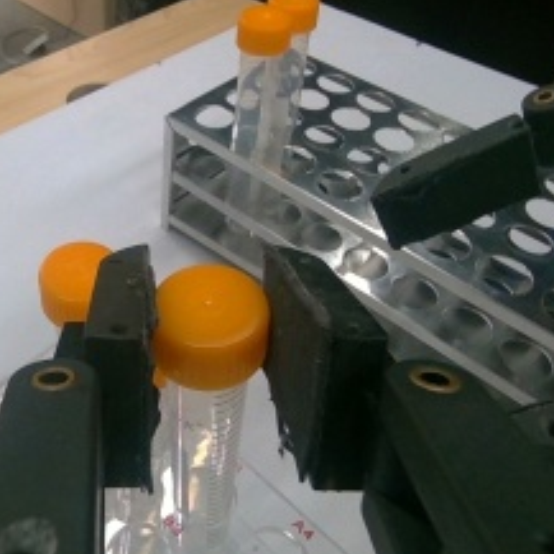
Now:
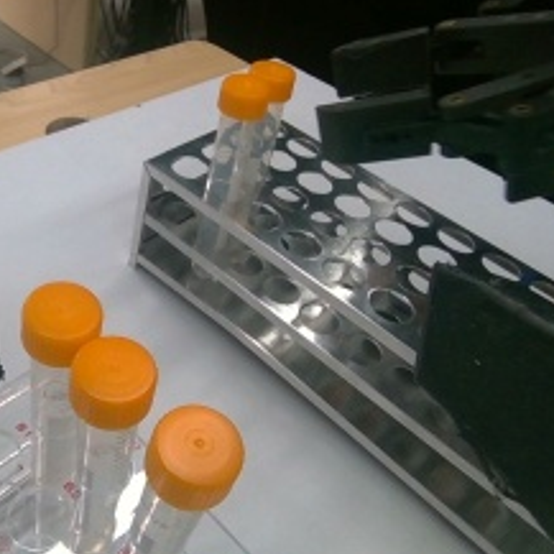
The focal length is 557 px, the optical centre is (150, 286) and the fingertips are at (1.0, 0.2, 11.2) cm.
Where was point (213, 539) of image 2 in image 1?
[265, 502]
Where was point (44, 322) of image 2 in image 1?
[63, 286]
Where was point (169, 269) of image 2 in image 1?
[204, 228]
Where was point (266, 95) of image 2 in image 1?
[289, 26]
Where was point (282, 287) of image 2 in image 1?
[323, 234]
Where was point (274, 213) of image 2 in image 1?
[309, 156]
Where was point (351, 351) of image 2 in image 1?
[403, 295]
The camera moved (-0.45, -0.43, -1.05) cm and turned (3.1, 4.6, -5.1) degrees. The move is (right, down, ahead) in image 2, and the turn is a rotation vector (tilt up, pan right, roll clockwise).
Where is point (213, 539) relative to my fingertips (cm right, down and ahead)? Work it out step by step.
In image 1: (265, 502)
Lens distortion: small
Without the rotation = (265, 502) rotated by (-3.1, -4.6, 5.1) degrees = (200, 542)
Shift in x = 200 - 213 = -13 px
Pixels from centre = 200 - 150 = 50 px
Depth = (focal length · move right - pixels from centre · move ahead) / shift = (557 · (-0.45) - 50 · (-1.05)) / (-13) = (-250.65 - (-52.5)) / (-13) = -198.15 / (-13) = 15.2 cm
Right of the camera = (x - centre x) · depth / focal length = (213 - 150) · 15.2 / 557 = 1.7 cm
Down from the camera = (y - centre y) · depth / focal length = (539 - 286) · 15.2 / 557 = 6.9 cm
From the fingertips = (right, down, depth) - fingertips = (1.7, 6.9, 15.2) - (1.0, 0.2, 11.2) = (0.7, 6.7, 4.0) cm
Between the fingers? no
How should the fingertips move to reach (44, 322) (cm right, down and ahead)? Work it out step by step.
In image 1: (63, 286)
Lens distortion: small
Without the rotation = (63, 286) rotated by (-3.1, -4.6, 5.1) degrees = (15, 306)
Shift in x = 15 - 44 = -29 px
Pixels from centre = 15 - 150 = -135 px
Depth = (focal length · move right - pixels from centre · move ahead) / shift = (557 · (-0.45) - (-135) · (-1.05)) / (-29) = (-250.65 - 141.75) / (-29) = -392.4 / (-29) = 13.5 cm
Right of the camera = (x - centre x) · depth / focal length = (44 - 150) · 13.5 / 557 = -2.6 cm
Down from the camera = (y - centre y) · depth / focal length = (322 - 286) · 13.5 / 557 = 0.9 cm
From the fingertips = (right, down, depth) - fingertips = (-2.6, 0.9, 13.5) - (1.0, 0.2, 11.2) = (-3.6, 0.7, 2.3) cm
Between the fingers? no
